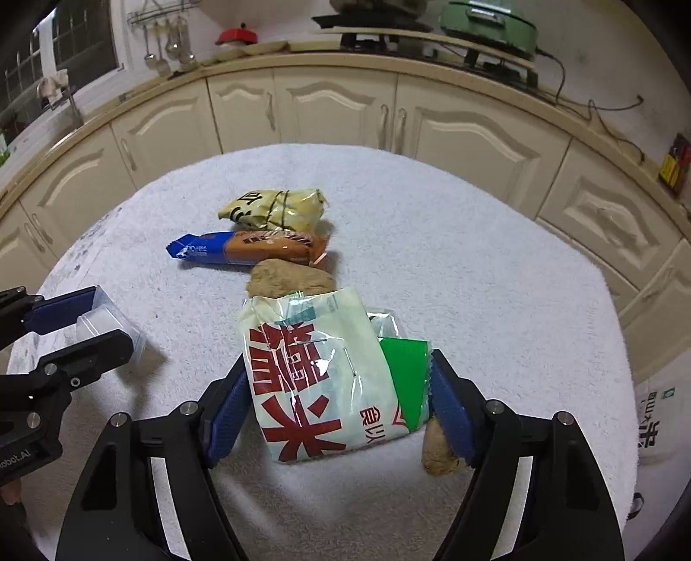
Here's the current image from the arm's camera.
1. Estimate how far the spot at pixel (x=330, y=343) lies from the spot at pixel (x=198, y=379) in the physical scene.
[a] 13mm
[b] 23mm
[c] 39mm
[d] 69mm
[d] 69mm
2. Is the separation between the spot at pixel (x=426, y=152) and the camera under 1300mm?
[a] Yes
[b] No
[a] Yes
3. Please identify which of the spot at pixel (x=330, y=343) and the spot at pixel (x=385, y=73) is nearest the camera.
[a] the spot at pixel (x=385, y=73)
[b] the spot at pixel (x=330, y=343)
[b] the spot at pixel (x=330, y=343)
